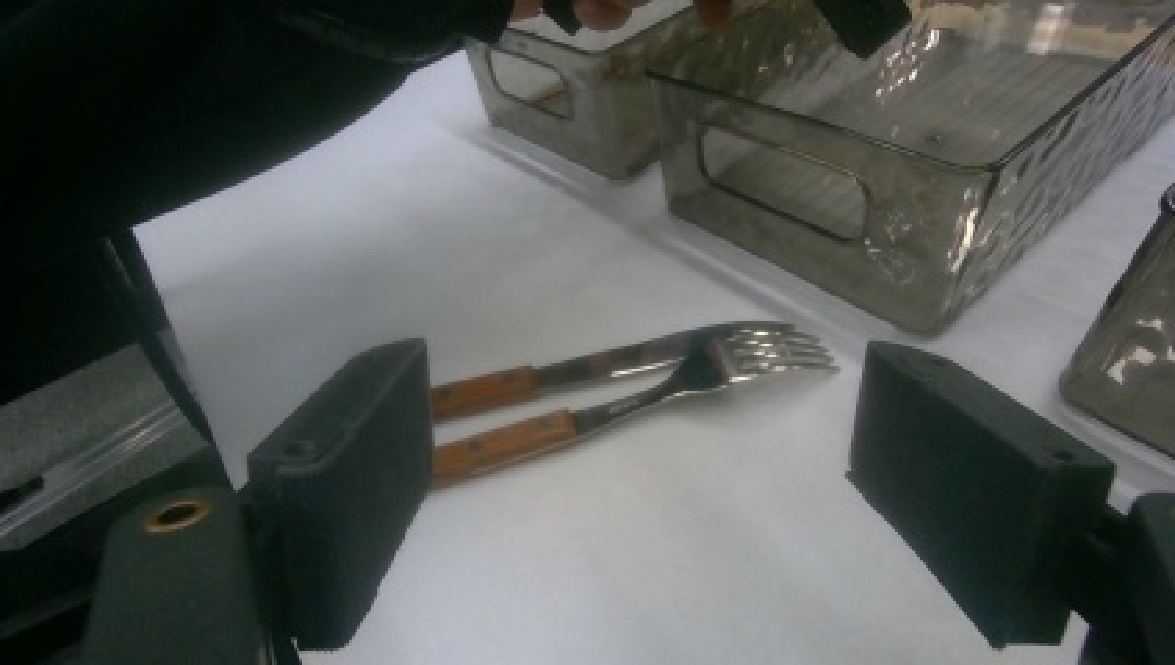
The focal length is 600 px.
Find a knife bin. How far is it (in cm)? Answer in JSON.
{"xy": [882, 170], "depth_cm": 20.1}
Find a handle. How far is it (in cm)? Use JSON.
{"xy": [472, 455], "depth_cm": 22.3}
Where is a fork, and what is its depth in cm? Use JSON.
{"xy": [752, 353], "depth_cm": 22.9}
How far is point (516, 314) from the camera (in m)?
0.29
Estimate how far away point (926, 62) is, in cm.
37.7
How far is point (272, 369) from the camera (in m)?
0.29
